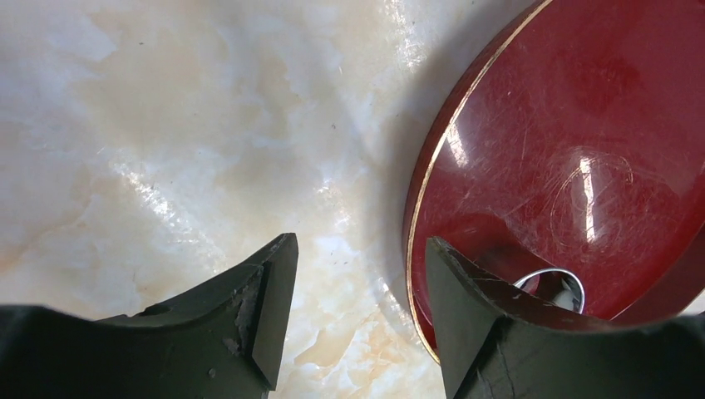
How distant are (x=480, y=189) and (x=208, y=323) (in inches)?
7.16

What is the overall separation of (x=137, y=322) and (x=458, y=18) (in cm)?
17.9

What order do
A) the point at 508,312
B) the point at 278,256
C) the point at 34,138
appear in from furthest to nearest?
the point at 34,138 → the point at 278,256 → the point at 508,312

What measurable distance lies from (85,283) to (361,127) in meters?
0.153

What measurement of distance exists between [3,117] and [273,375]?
141 millimetres

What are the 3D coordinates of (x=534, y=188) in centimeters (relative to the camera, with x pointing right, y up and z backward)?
(11.1, 0.7, -22.7)

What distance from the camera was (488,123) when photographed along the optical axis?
199 millimetres

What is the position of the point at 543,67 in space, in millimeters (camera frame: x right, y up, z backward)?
(101, 72, -196)

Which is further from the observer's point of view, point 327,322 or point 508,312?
point 327,322

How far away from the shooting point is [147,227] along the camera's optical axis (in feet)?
0.551

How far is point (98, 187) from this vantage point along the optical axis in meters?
0.155

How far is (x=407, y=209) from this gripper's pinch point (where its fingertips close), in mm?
60

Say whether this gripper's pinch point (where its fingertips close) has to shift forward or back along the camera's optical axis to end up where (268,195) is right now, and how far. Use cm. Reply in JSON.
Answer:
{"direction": "forward", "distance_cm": 3.1}

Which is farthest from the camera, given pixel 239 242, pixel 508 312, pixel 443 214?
pixel 443 214

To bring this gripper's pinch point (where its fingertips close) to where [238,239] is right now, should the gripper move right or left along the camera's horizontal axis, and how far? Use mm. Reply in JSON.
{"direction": "left", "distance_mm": 62}

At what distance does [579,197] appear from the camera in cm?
24.2

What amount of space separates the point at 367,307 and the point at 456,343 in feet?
0.444

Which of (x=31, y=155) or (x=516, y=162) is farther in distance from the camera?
(x=516, y=162)

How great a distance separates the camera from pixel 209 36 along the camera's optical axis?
14.6cm

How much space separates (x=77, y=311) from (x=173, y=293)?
0.043 meters

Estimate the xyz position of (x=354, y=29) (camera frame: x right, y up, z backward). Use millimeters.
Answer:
(-2, 77, -161)

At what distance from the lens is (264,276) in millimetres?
102

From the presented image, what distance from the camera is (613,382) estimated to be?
0.138ft

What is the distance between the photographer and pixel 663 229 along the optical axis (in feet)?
0.939

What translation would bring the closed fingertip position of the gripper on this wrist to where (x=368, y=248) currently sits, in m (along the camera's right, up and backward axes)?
(0.006, -0.010, -0.062)

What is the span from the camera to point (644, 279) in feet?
1.007

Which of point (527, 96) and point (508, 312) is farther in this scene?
point (527, 96)
